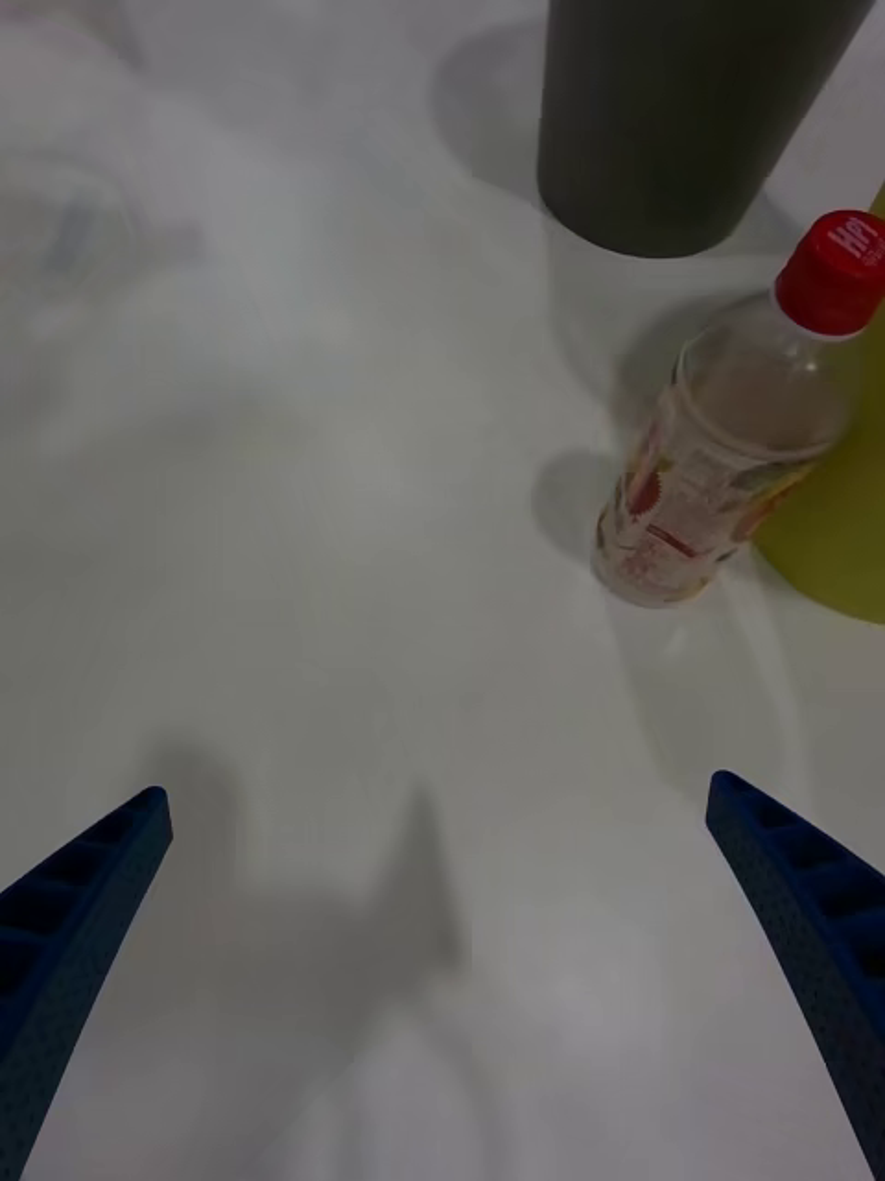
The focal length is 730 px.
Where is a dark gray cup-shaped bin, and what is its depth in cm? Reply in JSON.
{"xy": [649, 130], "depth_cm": 41.4}
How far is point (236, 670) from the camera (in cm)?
36.0
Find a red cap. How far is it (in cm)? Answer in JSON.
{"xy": [839, 272], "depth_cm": 21.3}
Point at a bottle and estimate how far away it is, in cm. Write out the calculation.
Location: (760, 395)
Endpoints: (683, 347), (813, 465)
Size in pixels = √((813 − 683)² + (465 − 347)²) = 176 px
Actual size ≈ 6.6 cm
Distance from the camera = focal length × actual size ÷ size in pixels = 730 × 6.6 ÷ 176 = 27.4 cm
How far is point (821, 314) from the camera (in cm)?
22.5
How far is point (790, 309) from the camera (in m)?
0.231
